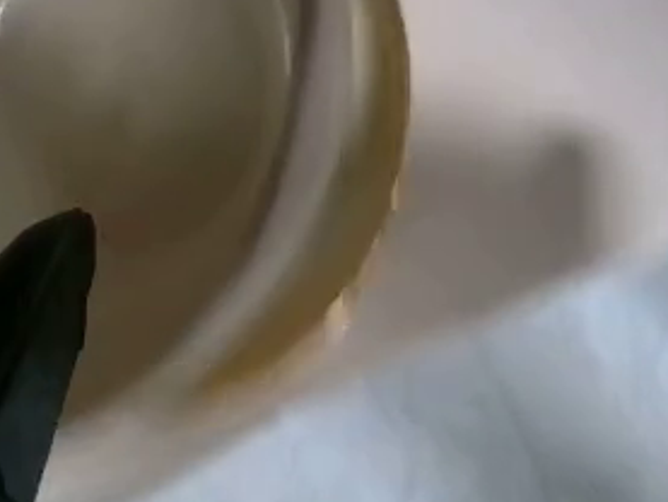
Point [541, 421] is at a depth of 59.0 centimetres.
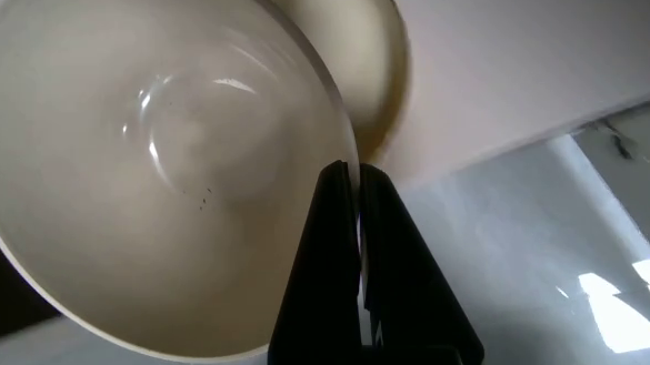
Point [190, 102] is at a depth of 18.3 centimetres.
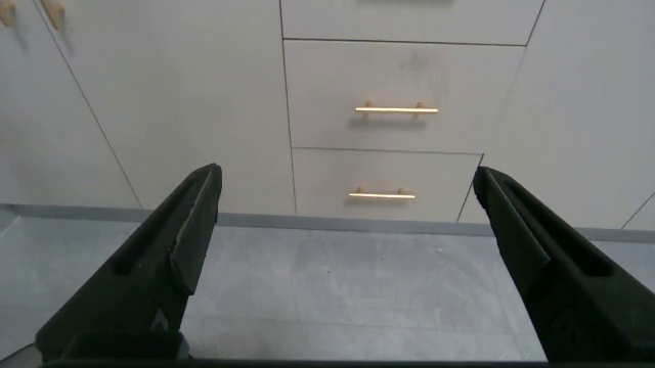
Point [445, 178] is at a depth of 77.7 centimetres.
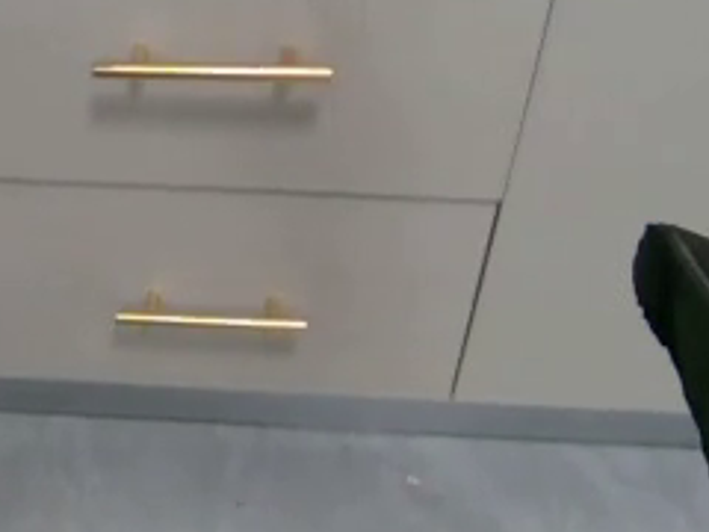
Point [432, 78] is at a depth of 64.8 centimetres.
